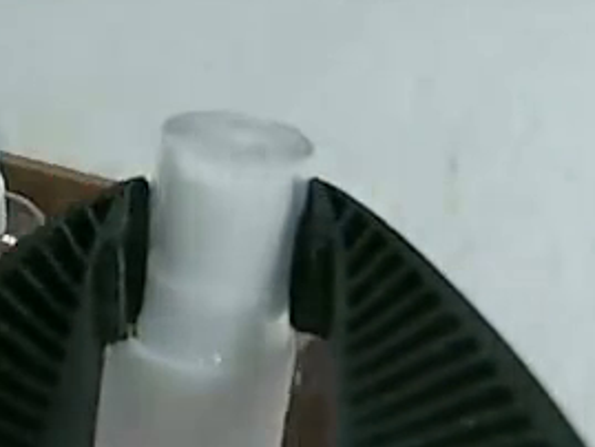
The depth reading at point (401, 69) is 46.5 centimetres.
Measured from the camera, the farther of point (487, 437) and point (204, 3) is point (204, 3).
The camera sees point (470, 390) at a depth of 10.4 centimetres.
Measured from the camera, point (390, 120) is 45.2 centimetres away.
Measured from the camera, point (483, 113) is 44.6 centimetres away.
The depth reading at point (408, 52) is 46.9 centimetres.
